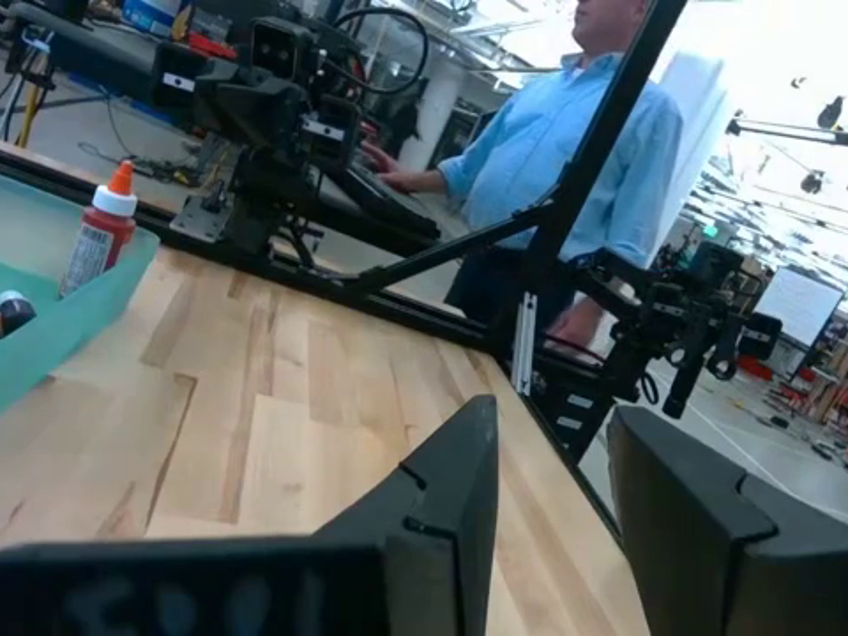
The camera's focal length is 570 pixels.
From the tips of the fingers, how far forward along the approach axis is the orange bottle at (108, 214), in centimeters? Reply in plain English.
The remaining forward travel before the fingers are even with the orange bottle at (108, 214) is 31.5 centimetres.
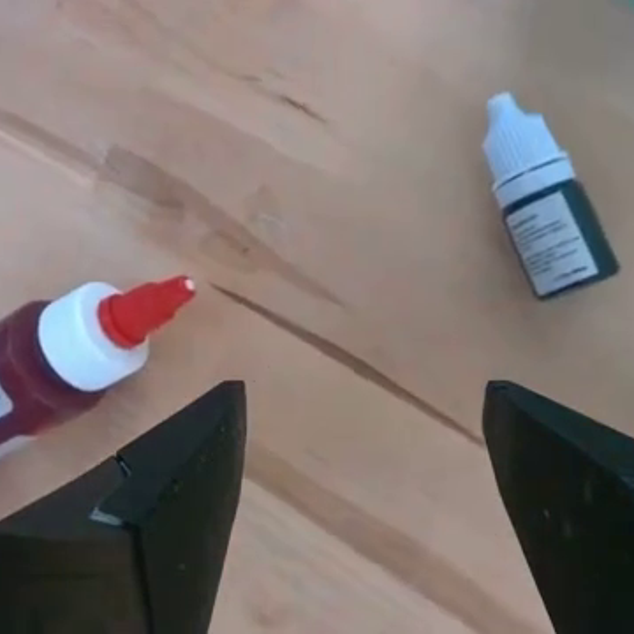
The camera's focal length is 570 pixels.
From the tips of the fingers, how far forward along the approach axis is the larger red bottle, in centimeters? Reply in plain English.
The remaining forward travel before the fingers are even with the larger red bottle is 4.0 centimetres.
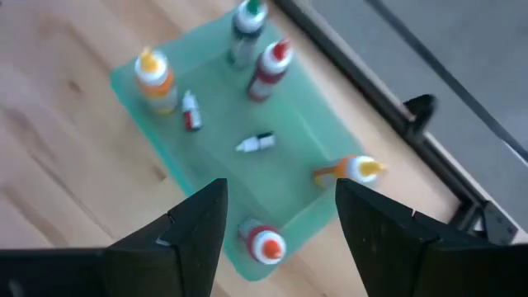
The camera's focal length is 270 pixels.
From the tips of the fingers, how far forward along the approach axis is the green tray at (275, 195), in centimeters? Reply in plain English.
The remaining forward travel before the fingers are even with the green tray is 20.4 centimetres.
